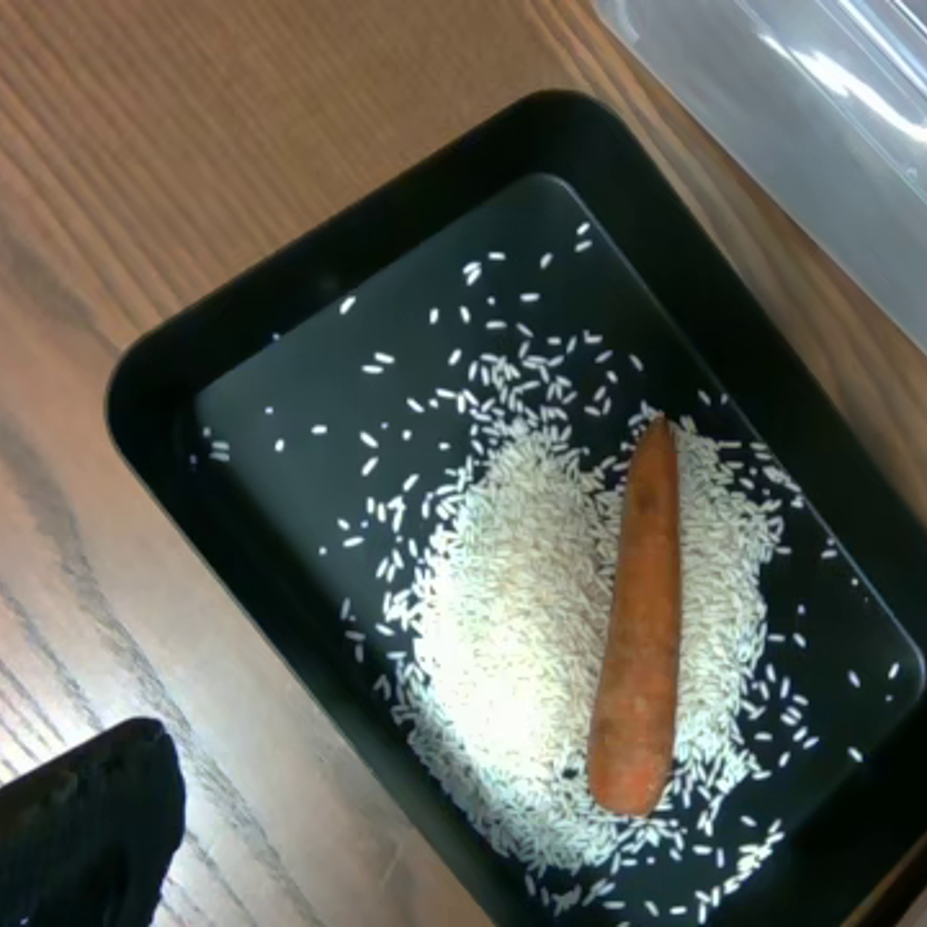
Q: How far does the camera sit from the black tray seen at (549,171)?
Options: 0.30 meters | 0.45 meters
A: 0.30 meters
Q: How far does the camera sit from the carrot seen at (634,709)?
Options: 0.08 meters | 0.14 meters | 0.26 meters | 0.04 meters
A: 0.26 meters
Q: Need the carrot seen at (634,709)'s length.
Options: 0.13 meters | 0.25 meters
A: 0.13 meters
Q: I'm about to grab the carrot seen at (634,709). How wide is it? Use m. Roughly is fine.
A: 0.02 meters
